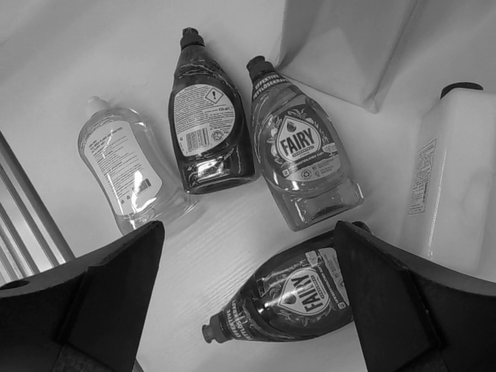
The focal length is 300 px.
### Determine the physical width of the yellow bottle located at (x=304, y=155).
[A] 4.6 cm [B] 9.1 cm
[B] 9.1 cm

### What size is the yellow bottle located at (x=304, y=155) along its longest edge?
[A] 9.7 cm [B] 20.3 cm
[B] 20.3 cm

